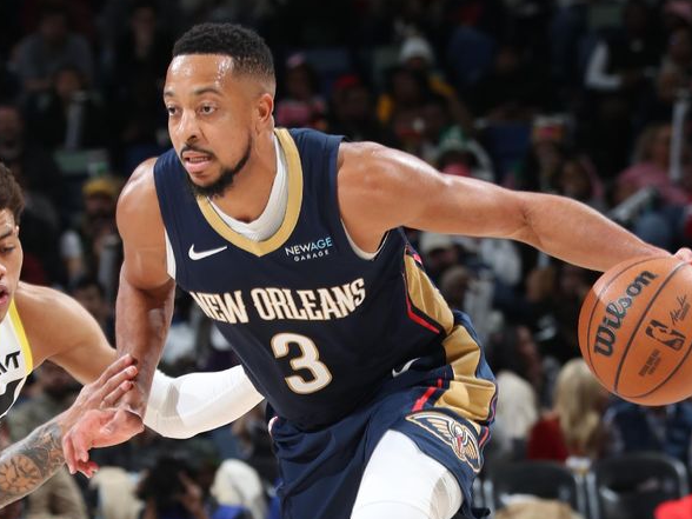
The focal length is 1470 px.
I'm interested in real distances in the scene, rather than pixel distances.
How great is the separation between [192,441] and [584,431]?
89.9 inches

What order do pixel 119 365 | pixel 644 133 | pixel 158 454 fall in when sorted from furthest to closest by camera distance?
pixel 644 133 > pixel 158 454 > pixel 119 365

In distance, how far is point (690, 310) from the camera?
13.4 feet

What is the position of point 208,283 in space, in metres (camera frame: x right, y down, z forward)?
(-0.40, 0.07, 4.29)

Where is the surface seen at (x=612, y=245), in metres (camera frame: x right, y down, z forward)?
(0.74, -0.04, 4.08)

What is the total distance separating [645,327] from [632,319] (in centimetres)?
4

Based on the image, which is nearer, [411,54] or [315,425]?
[315,425]

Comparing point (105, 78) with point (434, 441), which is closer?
point (434, 441)

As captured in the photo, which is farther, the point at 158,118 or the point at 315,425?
the point at 158,118

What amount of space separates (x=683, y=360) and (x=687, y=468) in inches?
183

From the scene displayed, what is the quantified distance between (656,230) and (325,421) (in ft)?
19.4

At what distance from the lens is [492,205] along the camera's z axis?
411 centimetres

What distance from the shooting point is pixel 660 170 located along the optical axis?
427 inches

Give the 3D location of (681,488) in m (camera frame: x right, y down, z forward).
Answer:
(1.84, 1.25, 8.06)

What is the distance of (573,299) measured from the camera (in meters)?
9.40

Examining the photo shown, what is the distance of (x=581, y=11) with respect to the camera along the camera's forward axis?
500 inches

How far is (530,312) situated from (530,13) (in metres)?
4.02

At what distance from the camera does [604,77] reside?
12032mm

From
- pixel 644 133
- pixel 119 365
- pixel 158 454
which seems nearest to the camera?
pixel 119 365

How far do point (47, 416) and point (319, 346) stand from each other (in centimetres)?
420

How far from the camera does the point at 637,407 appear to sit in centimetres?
860

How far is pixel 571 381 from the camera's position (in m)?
8.47

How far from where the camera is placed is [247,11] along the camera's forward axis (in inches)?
486
